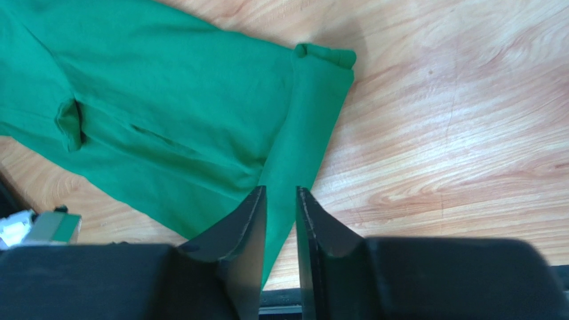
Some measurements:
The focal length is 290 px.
deeper of the t-shirt at pixel (167, 100) and the spot at (53, 237): the t-shirt at pixel (167, 100)
the spot at (370, 85) depth (from camera): 199 mm
depth to the spot at (495, 141): 185 mm
the spot at (118, 71) depth from viewpoint: 254 mm
